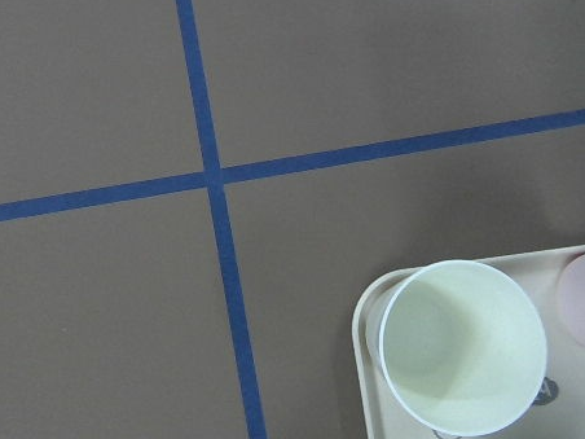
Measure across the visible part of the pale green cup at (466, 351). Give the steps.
Physical size ≈ 9.8 cm
Edges: (399, 285), (525, 410)
Size in pixels = √((525 - 399)² + (410 - 285)²) = 177 px
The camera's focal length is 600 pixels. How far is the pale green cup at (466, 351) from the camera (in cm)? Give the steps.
Distance from the camera = focal length × physical size / size in pixels = 600 × 9.8 / 177 = 33.2 cm
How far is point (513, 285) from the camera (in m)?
0.31
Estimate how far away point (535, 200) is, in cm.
37.5
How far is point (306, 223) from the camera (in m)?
0.36
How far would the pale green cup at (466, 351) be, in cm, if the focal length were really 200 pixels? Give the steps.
Distance from the camera = focal length × physical size / size in pixels = 200 × 9.8 / 177 = 11.1 cm
